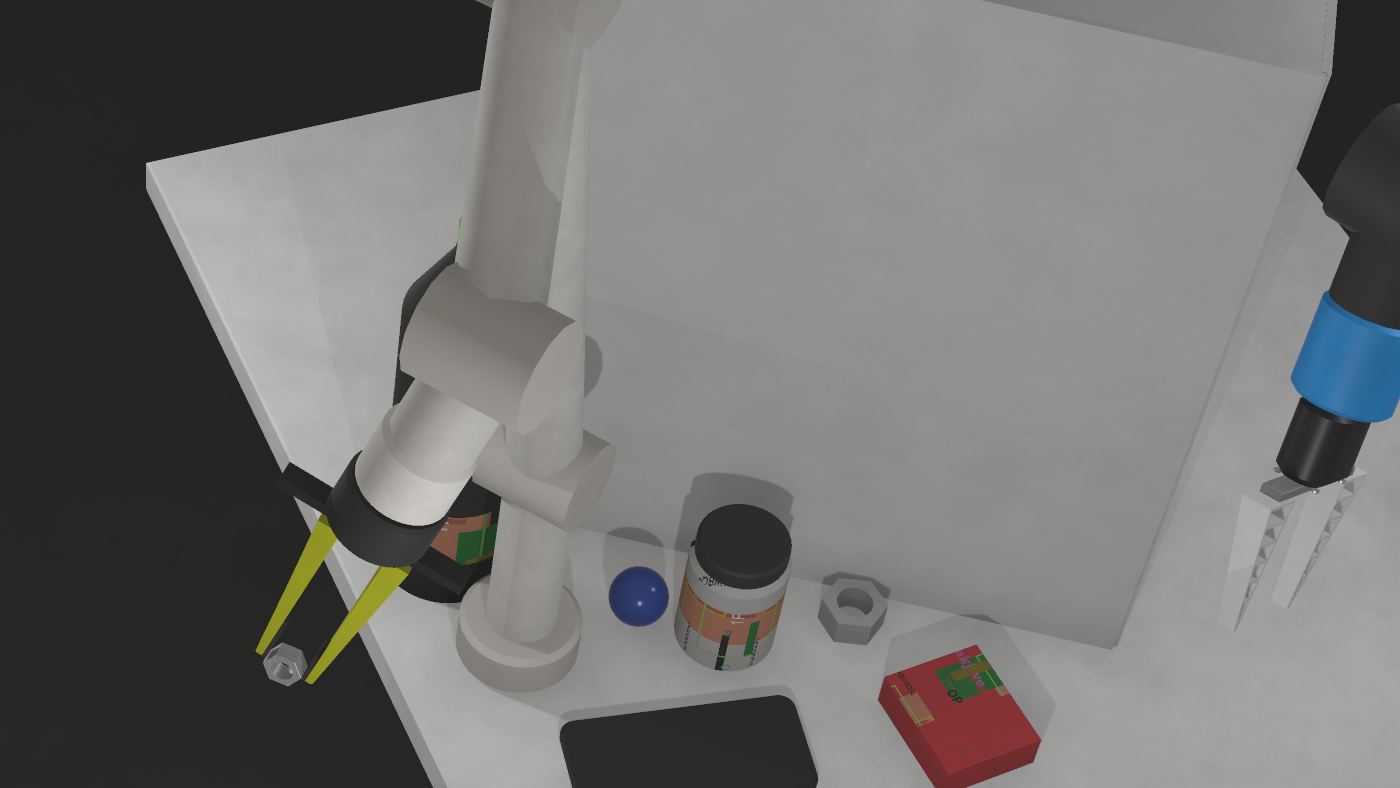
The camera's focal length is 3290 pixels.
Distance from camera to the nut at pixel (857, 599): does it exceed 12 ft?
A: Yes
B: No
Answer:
B
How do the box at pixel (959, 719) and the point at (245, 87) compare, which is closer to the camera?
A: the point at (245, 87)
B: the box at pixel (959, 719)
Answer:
B
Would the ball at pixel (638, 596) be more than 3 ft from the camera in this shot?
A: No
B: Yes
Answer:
B
